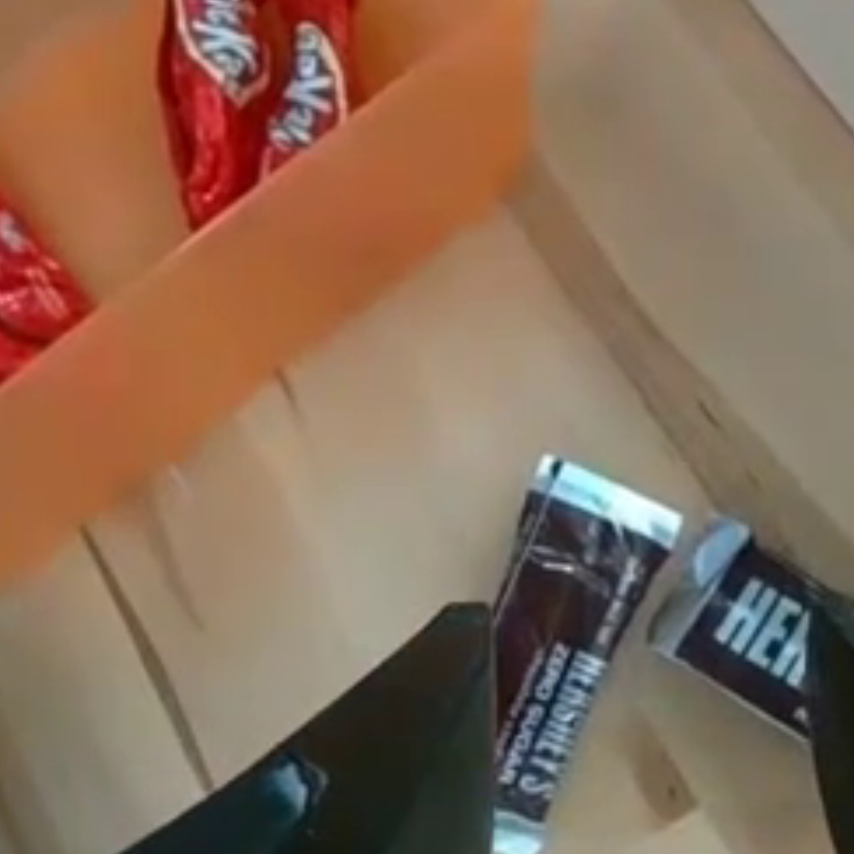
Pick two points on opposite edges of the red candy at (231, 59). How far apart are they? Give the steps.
Actual span ≈ 2.5 cm
Edges: (159, 59), (271, 59)
Span in the image = 271 − 159 = 112 px
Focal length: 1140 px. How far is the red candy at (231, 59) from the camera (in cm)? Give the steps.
Distance from the camera = focal length × actual span ÷ span in the image = 1140 × 2.5 ÷ 112 = 25.4 cm
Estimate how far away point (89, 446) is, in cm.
22.1
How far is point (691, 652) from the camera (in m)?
0.216
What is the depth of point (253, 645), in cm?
24.1
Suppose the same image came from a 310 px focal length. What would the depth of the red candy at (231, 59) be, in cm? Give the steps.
Distance from the camera = focal length × actual span ÷ span in the image = 310 × 2.5 ÷ 112 = 6.9 cm
